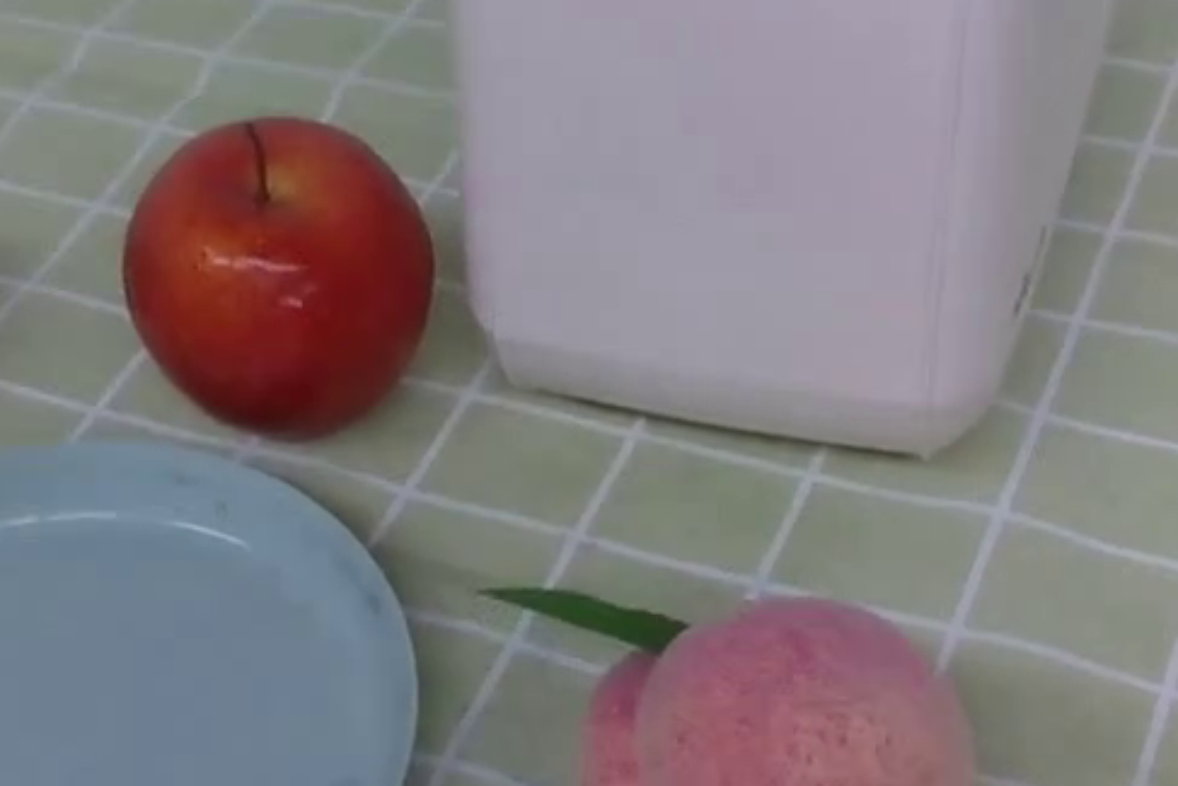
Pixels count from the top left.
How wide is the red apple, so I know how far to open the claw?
~81 mm
